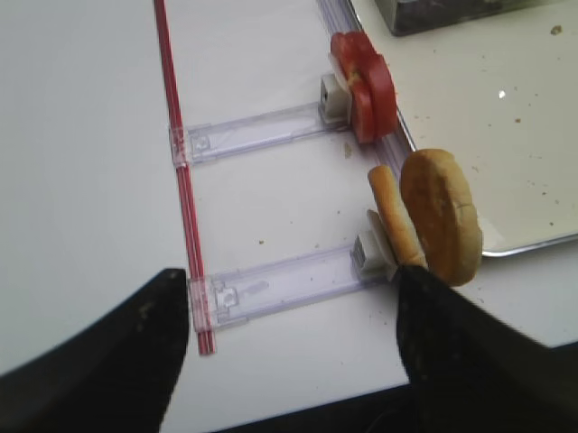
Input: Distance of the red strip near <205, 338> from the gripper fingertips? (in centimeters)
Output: 21.1 cm
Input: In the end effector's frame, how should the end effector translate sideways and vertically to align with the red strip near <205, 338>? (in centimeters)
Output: 5.9 cm left, 13.6 cm down
